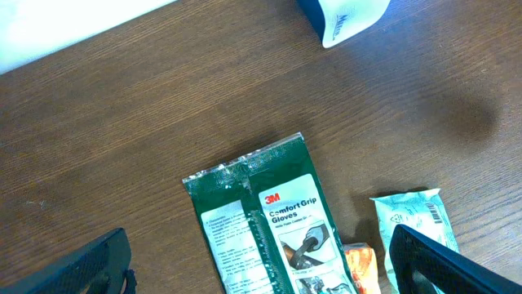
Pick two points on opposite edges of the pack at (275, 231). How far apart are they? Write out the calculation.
Real size ≈ 13.1 cm
Edge pixels: (212, 255), (328, 212)
Size in the image = √((328 - 212)² + (255 - 212)²) = 124 px
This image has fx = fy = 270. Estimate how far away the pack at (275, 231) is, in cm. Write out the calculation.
Depth = focal length × real size / size in the image = 270 × 13.1 / 124 = 28.5 cm
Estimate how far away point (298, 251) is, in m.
0.265
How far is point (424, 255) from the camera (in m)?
0.075
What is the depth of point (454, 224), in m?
0.299
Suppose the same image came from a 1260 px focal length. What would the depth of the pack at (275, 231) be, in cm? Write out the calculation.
Depth = focal length × real size / size in the image = 1260 × 13.1 / 124 = 133.1 cm
